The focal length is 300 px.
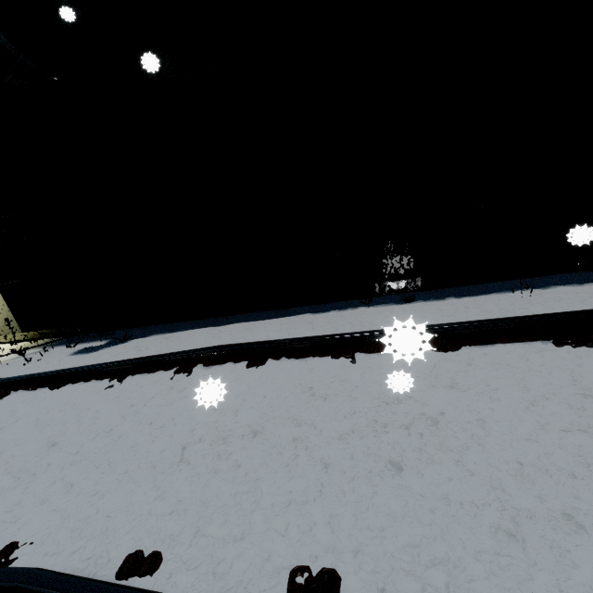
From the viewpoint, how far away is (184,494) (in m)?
1.75

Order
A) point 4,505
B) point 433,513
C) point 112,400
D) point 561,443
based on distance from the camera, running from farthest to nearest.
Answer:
point 112,400
point 4,505
point 561,443
point 433,513

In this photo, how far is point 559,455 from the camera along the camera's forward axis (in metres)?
1.49

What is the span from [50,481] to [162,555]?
1.28 metres

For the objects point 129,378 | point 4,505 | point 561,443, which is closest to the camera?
point 561,443

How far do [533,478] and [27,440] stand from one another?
12.5ft

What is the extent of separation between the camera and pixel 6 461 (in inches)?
96.1

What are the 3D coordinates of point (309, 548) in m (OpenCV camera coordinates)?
(0.06, 1.13, 1.34)

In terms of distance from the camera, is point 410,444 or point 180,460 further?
point 180,460

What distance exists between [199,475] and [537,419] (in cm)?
205

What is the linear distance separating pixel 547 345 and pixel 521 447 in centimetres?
117

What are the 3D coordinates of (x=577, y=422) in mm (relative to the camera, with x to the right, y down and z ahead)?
(1565, 699, 1650)

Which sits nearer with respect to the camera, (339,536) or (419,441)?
(339,536)

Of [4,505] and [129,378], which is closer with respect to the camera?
[4,505]

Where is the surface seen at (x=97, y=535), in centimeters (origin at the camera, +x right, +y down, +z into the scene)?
(-107, 128, 160)

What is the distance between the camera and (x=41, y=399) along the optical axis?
11.1 ft

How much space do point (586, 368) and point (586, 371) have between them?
38 mm

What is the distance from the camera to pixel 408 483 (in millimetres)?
1529

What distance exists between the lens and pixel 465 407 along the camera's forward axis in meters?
1.91

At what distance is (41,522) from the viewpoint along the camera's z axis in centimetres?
177

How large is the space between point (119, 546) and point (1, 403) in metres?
3.29

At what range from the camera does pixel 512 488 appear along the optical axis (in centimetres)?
140

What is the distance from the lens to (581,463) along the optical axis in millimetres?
1422
